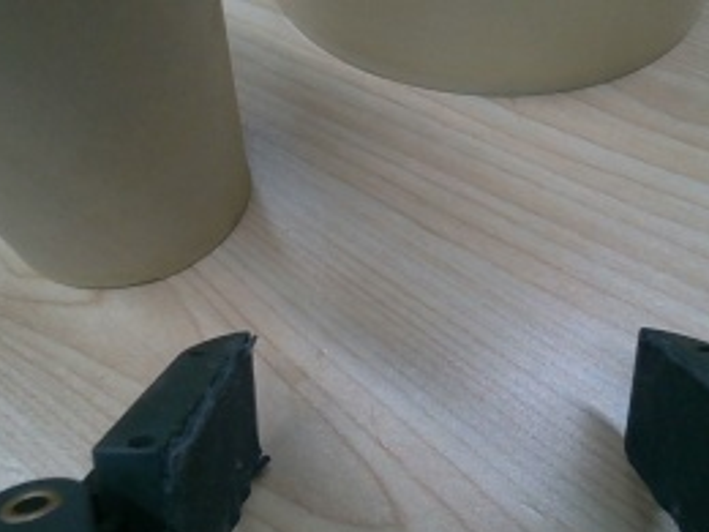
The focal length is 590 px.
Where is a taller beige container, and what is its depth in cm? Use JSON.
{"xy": [475, 47], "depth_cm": 14.1}
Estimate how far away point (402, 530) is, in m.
0.098
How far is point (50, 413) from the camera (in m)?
0.109
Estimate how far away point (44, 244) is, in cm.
10.8
